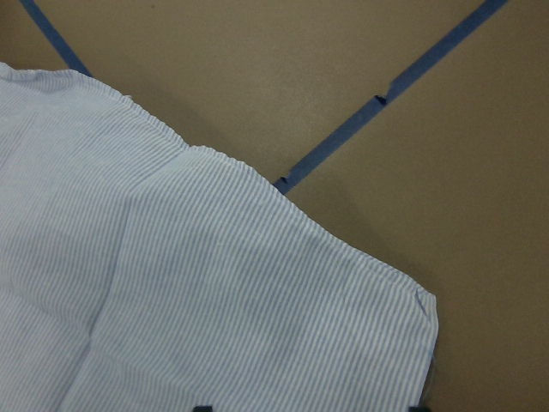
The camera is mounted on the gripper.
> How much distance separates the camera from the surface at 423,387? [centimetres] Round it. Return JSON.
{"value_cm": 17}
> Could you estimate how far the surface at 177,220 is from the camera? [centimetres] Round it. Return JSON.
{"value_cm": 20}
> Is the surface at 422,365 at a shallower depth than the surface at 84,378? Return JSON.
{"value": true}
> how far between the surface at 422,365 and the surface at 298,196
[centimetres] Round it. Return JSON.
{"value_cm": 10}
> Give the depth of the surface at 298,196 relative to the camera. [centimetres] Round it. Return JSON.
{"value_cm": 22}
